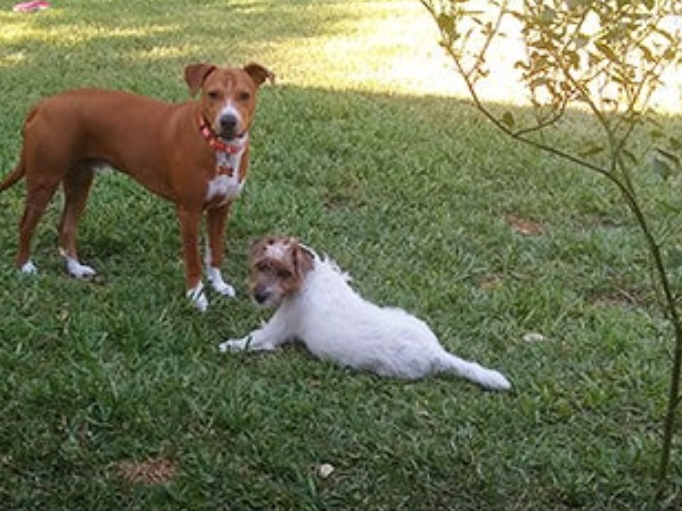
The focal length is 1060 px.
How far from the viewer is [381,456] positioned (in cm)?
306

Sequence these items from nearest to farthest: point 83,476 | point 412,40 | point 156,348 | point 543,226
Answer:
point 83,476, point 156,348, point 543,226, point 412,40

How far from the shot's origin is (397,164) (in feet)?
18.7

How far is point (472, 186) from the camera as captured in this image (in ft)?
17.9

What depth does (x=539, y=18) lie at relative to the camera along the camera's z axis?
1897 mm

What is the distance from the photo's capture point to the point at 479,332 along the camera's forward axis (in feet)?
12.7

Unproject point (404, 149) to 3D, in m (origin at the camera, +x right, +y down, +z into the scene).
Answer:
(0.36, -0.60, 5.98)

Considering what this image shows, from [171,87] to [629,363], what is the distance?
13.5 ft

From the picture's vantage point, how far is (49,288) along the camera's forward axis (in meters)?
4.00

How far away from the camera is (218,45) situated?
8.52 m

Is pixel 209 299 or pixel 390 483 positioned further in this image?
pixel 209 299

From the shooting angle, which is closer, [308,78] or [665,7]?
[665,7]

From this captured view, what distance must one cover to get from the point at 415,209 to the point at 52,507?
2775mm

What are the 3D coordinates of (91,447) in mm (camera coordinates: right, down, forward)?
(-703, 540, 3009)

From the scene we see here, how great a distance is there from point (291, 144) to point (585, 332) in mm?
2466

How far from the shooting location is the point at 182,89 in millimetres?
6851

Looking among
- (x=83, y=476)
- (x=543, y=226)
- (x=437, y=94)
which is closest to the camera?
(x=83, y=476)

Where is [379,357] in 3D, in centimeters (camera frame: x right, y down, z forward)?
(12, 33, 347)

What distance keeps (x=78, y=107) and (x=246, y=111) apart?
25.9 inches

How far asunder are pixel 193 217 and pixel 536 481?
157 centimetres

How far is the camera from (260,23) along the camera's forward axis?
978 cm

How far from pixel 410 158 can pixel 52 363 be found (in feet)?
9.40

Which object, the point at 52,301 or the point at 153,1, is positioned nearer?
the point at 52,301
